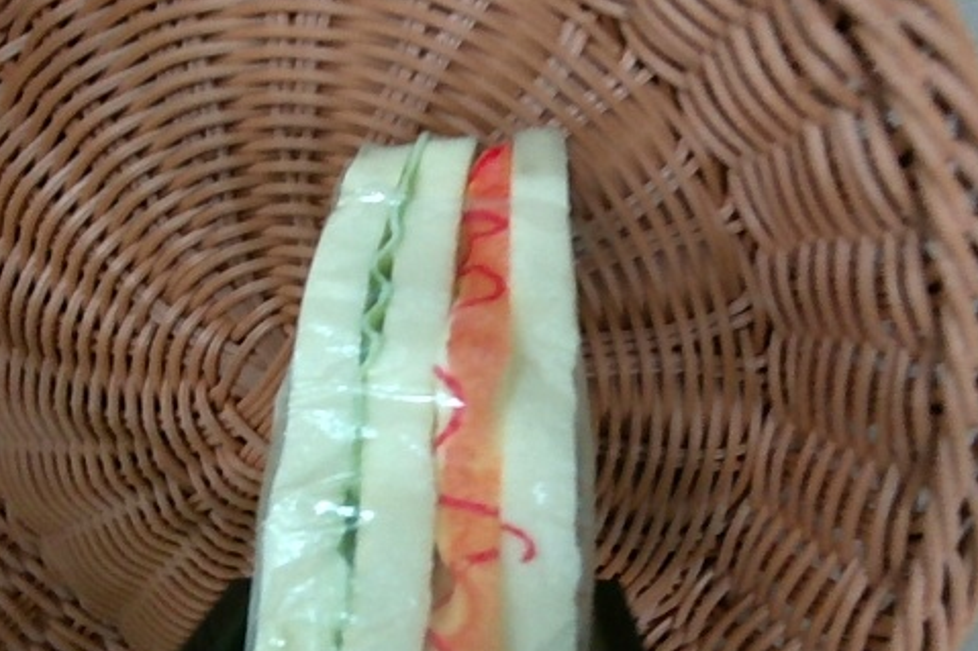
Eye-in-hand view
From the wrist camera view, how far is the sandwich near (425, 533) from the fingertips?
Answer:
4.8 centimeters.
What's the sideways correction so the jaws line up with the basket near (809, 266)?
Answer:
Right: 7.7 centimeters.
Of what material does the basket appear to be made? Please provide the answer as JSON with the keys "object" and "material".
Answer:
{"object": "basket", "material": "woven wicker"}
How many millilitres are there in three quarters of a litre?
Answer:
750 millilitres
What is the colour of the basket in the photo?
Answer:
The basket is brown.
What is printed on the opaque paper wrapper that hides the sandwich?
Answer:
The sandwich is not hidden by opaque paper, as its wrapper is transparent.
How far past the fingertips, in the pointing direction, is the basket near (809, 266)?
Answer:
0.8 centimeters.
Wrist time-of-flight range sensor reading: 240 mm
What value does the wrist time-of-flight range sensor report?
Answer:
The wrist time-of-flight range sensor reports 240 mm.
